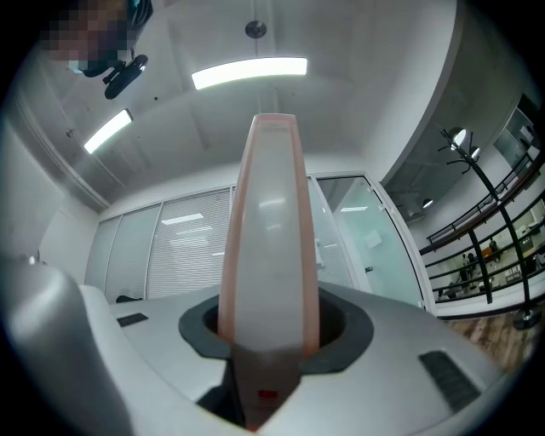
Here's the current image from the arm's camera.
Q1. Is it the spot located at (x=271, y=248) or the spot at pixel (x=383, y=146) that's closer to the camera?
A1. Measured from the camera, the closer of the spot located at (x=271, y=248) and the spot at pixel (x=383, y=146) is the spot located at (x=271, y=248).

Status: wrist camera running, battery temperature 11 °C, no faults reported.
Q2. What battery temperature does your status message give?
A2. The battery temperature is 11 °C.

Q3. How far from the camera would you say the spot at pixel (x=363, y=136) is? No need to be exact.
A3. From where the picture was taken, the spot at pixel (x=363, y=136) is about 6 feet away.

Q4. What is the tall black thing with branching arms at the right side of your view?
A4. It looks like a black coat stand.

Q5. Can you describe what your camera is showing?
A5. A tall pale panel with pinkish edges stands upright in the middle of a grey structure, with an indoor space with glass partitions and a white ceiling behind it.

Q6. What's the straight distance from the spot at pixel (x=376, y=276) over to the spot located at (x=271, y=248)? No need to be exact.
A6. From the spot at pixel (x=376, y=276) to the spot located at (x=271, y=248) it is 8 feet.

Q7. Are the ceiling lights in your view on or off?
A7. The ceiling lights are on.

